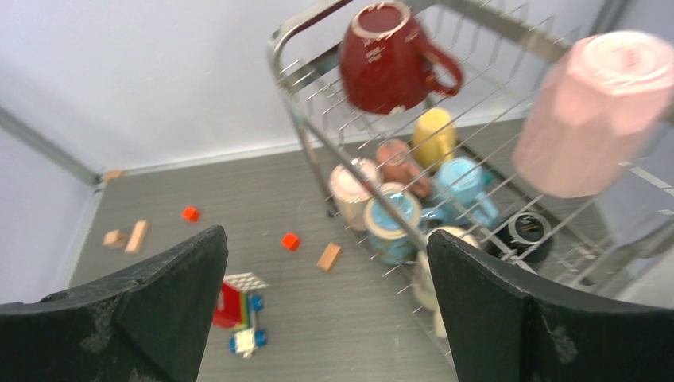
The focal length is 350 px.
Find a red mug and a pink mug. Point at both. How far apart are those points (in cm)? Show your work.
Red mug: at (389, 55), depth ≈ 33.9 cm
Pink mug: at (595, 115), depth ≈ 22.5 cm
Offset in the image plane ≈ 14.6 cm
Depth offset = 33.9 - 22.5 = 11.4 cm
Distance = √(offset in the image plane² + depth offset²) = √(14.6² + 11.4²) = 18.5 cm
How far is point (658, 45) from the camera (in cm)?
22.3
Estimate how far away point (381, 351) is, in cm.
57.4
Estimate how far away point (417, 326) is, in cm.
58.2
